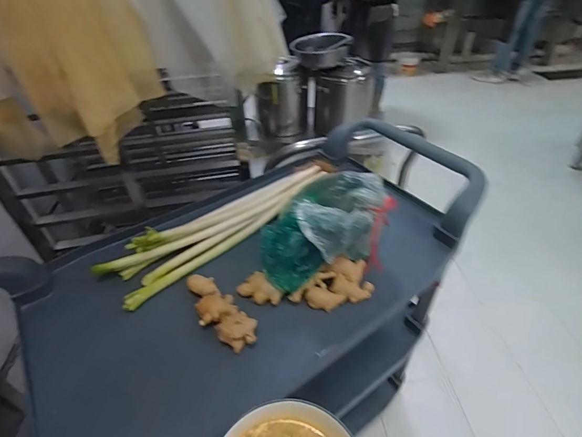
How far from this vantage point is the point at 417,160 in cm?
165.1

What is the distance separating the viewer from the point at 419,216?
2.583 feet

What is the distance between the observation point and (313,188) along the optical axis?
792mm

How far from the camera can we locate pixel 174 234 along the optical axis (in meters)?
0.757

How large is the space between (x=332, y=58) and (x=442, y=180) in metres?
1.090

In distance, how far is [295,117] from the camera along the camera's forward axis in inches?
97.57

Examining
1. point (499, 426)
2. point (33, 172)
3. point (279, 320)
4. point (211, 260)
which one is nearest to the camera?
point (279, 320)

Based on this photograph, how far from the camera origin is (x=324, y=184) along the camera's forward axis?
0.758 m

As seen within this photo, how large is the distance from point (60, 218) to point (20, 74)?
1.616 feet

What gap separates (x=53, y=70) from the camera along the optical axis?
2.072ft

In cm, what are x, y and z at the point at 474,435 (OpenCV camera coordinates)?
(63.2, 74.8, 120.6)

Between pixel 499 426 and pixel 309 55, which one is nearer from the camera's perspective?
pixel 499 426

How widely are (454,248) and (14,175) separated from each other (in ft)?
3.994

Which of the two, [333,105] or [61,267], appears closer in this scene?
[61,267]

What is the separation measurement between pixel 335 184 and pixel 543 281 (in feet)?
5.501

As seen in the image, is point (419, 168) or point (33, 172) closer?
point (33, 172)

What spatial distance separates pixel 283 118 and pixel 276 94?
23.6cm

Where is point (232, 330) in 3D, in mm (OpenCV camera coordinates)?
(-97, 187, 584)

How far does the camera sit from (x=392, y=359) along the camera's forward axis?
0.911m

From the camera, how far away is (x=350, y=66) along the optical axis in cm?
223.2

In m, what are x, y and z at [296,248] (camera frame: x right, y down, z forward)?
(0.010, 0.056, 0.645)

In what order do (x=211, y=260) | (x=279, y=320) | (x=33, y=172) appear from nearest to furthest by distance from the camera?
(x=279, y=320) < (x=211, y=260) < (x=33, y=172)

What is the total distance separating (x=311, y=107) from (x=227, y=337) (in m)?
2.120
